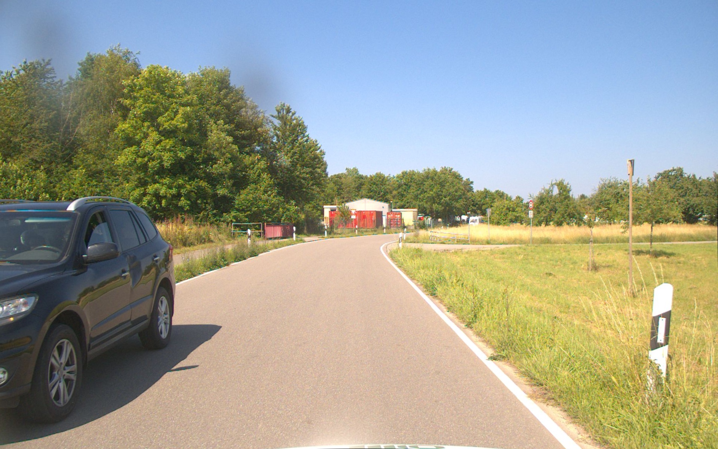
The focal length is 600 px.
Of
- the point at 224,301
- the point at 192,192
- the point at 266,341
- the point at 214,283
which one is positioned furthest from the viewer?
the point at 192,192

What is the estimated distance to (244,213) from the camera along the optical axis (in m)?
46.2

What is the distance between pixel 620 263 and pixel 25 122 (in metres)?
40.7

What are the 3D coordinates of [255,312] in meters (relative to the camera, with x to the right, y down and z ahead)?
(-1.82, 1.46, 10.10)

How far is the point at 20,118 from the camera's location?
43.7 meters

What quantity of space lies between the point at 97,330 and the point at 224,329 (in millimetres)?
3226

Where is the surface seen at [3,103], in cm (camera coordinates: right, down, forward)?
(-3016, -933, 5037)

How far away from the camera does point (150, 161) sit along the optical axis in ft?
152

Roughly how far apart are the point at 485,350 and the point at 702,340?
5.85m

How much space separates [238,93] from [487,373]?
52.4 meters

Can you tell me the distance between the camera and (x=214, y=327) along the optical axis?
8678mm

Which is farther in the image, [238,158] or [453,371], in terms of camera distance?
[238,158]

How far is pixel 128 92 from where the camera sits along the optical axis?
4584cm

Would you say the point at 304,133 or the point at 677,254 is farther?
the point at 304,133

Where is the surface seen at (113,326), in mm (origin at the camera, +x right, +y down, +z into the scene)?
(-2390, 954, 5728)

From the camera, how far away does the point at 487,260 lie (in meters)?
28.3

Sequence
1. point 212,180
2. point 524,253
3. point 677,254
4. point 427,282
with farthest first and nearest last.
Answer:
point 212,180
point 677,254
point 524,253
point 427,282

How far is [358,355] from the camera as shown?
689 centimetres

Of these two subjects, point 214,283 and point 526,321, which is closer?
point 526,321

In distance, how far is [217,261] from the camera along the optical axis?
65.9 feet

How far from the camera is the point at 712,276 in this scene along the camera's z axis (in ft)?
83.5

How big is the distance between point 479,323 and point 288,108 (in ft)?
188

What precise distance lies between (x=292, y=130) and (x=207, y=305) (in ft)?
175
